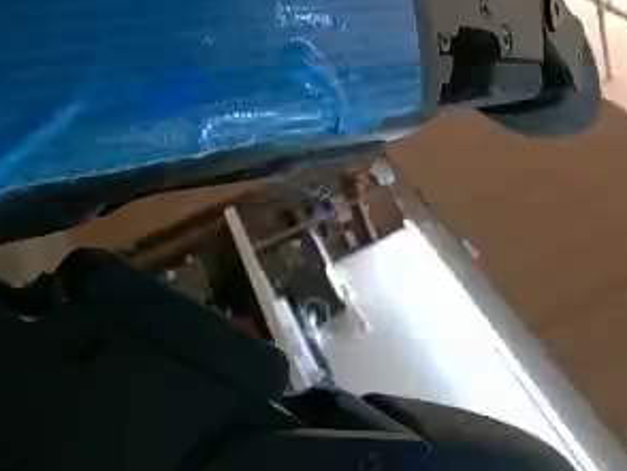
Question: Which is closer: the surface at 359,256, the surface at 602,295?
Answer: surface at 602,295

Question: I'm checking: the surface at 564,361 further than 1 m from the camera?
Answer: Yes

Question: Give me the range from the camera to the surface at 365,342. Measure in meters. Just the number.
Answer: 3.13

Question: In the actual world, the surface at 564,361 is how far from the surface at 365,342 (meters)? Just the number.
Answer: 0.96

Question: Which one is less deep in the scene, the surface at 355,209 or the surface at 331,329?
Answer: surface at 331,329

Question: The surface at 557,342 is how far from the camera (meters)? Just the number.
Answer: 2.39

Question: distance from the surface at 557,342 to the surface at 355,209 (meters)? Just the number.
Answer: 1.61

